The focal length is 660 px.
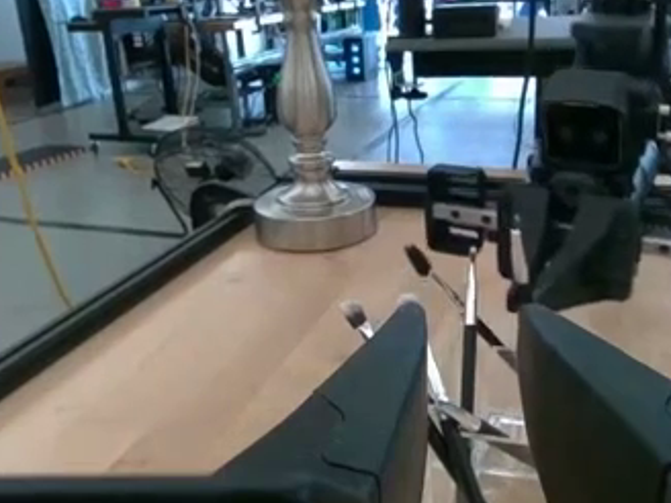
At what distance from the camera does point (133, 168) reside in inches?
169.85

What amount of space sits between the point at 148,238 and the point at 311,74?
2.643 m

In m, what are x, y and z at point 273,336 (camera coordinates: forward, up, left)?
(0.505, -0.062, 0.045)

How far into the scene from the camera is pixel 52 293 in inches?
105.58

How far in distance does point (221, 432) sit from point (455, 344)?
0.558 feet

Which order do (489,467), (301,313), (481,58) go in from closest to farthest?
(489,467) < (301,313) < (481,58)

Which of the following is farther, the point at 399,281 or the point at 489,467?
the point at 399,281

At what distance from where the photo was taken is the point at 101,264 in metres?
2.902

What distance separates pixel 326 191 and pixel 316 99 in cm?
9.5

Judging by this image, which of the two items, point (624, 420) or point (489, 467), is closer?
point (624, 420)

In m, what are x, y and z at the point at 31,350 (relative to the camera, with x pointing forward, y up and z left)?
(0.477, -0.067, 0.205)

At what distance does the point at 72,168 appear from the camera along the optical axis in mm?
4418

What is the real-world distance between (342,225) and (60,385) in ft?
0.952

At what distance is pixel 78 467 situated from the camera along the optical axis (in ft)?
1.265

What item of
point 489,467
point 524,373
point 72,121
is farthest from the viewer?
point 72,121

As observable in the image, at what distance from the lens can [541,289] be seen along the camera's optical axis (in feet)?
1.039

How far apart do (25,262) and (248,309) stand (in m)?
2.729

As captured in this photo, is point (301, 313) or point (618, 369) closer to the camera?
point (618, 369)

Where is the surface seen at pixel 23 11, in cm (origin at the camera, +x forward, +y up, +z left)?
(549.0, 195.1, 250.9)

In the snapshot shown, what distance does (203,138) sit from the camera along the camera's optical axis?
361.9 centimetres

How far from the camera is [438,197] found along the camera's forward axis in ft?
1.364

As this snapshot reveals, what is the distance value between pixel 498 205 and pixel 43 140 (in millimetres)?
5060

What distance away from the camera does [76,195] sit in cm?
386.7
